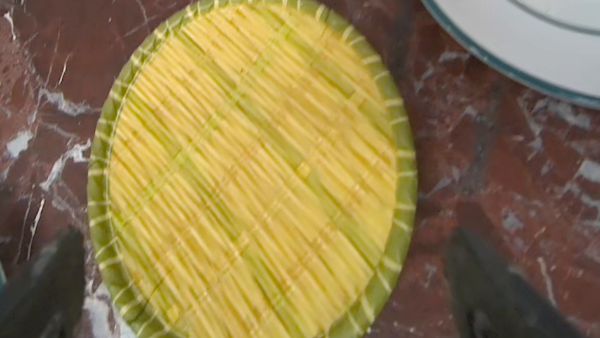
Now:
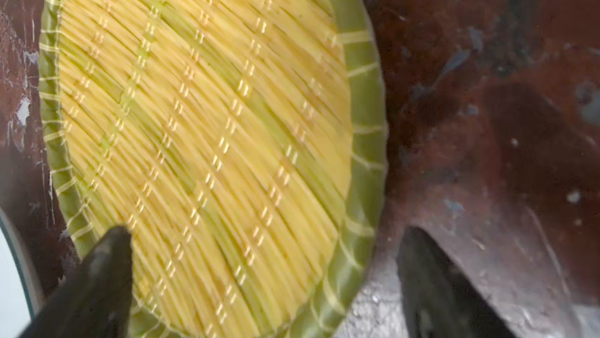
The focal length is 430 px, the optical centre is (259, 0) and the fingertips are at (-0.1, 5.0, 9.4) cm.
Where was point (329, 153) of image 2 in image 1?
[371, 220]
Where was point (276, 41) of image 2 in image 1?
[339, 144]
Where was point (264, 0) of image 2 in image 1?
[336, 117]
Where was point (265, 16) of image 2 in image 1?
[334, 127]
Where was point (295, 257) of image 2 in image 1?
[332, 288]
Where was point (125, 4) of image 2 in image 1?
[204, 85]
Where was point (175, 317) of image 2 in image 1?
out of view
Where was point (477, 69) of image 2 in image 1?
[454, 190]
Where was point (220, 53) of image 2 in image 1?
[286, 142]
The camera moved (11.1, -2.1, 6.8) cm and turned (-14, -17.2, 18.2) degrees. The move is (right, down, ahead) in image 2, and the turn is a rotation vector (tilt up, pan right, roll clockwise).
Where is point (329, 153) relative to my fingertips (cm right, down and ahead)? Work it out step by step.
Same point in image 1: (371, 220)
Lens distortion: small
Without the rotation = (371, 220) rotated by (14, 17.2, -18.2) degrees = (562, 55)
Parallax in x = 562 - 329 = 233 px
Pixels from centre = 562 - 259 = 303 px
Depth = (focal length × move right - pixels from centre × move ahead) / parallax = (430 × 11.1 - 303 × 6.8) / 233 = (4773 - 2060.4) / 233 = 2712.6 / 233 = 11.6 cm
Right of the camera ≈ 1.9 cm
Down from the camera ≈ 3.9 cm
Offset = (right, down, depth) - fingertips = (1.9, 3.9, 11.6) - (-0.1, 5.0, 9.4) = (2.0, -1.1, 2.2) cm
Between the fingers? no
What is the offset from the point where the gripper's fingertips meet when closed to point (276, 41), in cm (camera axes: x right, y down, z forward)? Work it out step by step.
Same point in image 1: (339, 144)
Lens distortion: small
Without the rotation = (339, 144) rotated by (14, 17.2, -18.2) degrees = (506, -10)
Parallax in x = 506 - 276 = 230 px
Pixels from centre = 506 - 259 = 247 px
Depth = (focal length × move right - pixels from centre × move ahead) / parallax = (430 × 11.1 - 247 × 6.8) / 230 = (4773 - 1679.6) / 230 = 3093.4 / 230 = 13.4 cm
Right of the camera = (x - centre x) × depth / focal length = (276 - 259) × 13.4 / 430 = 0.5 cm
Down from the camera = (y - centre y) × depth / focal length = (41 - 0) × 13.4 / 430 = 1.3 cm
Offset = (right, down, depth) - fingertips = (0.5, 1.3, 13.4) - (-0.1, 5.0, 9.4) = (0.6, -3.7, 4.0) cm
Between the fingers? no
